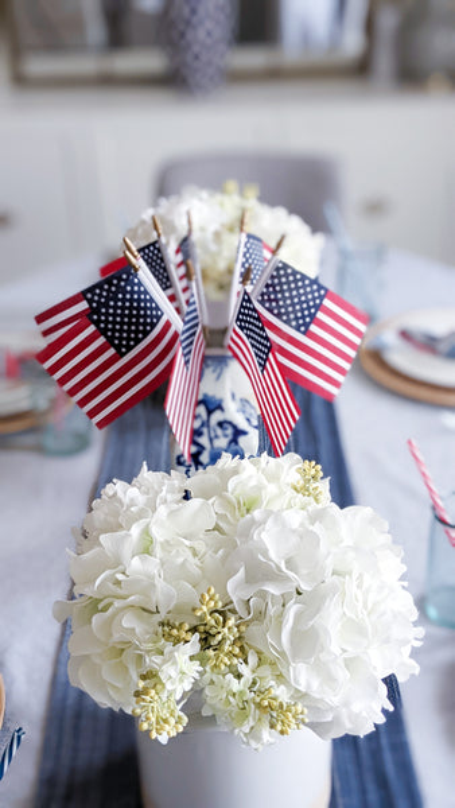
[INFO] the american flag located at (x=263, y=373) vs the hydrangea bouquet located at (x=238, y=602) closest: the hydrangea bouquet
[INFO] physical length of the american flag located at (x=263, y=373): 0.5 ft
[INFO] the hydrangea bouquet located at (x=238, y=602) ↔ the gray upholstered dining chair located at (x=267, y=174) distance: 5.9 ft
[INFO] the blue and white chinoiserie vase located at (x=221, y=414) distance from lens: 4.2 ft
